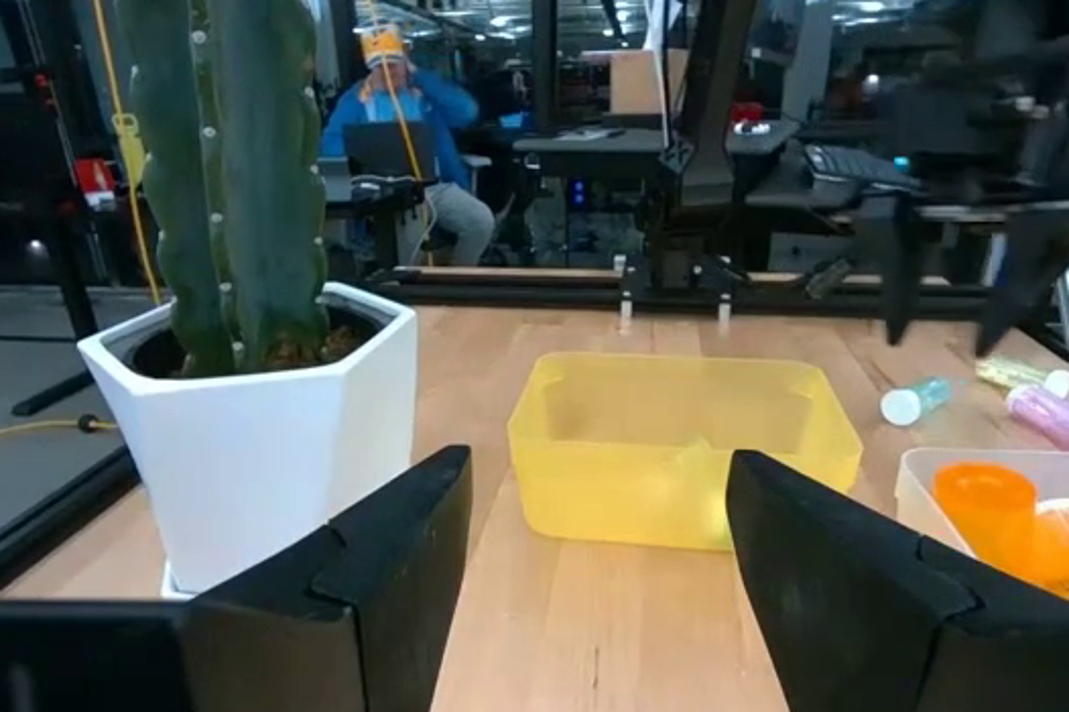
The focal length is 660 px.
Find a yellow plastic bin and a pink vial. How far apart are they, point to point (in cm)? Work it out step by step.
Yellow plastic bin: at (629, 422), depth ≈ 47.4 cm
Pink vial: at (1067, 424), depth ≈ 45.4 cm
Difference in the image plane ≈ 30.4 cm
Depth difference = 47.4 - 45.4 = 2.0 cm
Total distance = √(difference in the image plane² + depth difference²) = √(30.4² + 2.0²) = 30.5 cm
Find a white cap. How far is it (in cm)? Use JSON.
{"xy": [899, 403], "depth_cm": 48.7}
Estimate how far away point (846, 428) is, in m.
0.358
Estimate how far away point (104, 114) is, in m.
2.310
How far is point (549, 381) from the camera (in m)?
0.459
